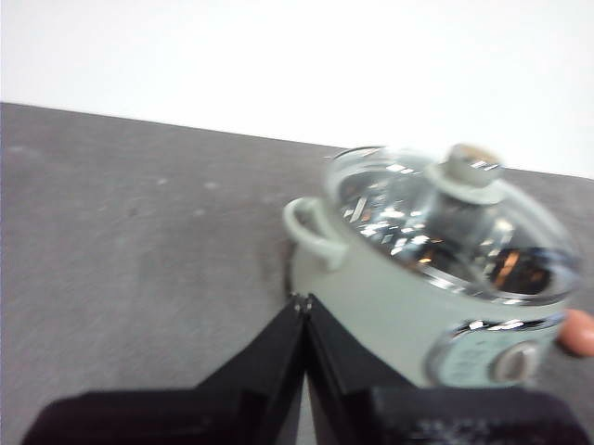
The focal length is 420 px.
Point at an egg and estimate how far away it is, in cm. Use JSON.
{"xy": [579, 333], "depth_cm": 46.3}
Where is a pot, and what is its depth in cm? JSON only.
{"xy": [390, 306], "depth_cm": 31.5}
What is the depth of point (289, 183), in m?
0.655
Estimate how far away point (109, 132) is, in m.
0.651
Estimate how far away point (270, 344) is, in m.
0.096
